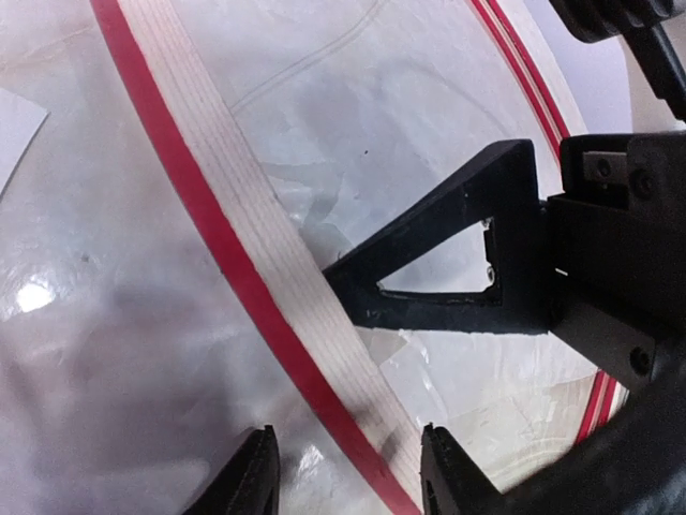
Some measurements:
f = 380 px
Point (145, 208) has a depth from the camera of 9 cm.
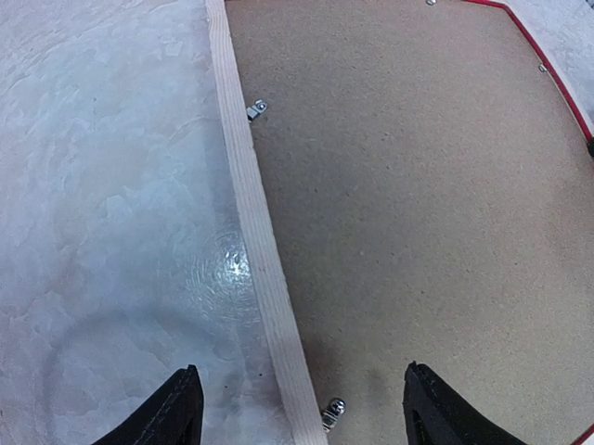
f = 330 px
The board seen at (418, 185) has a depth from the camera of 19 cm.
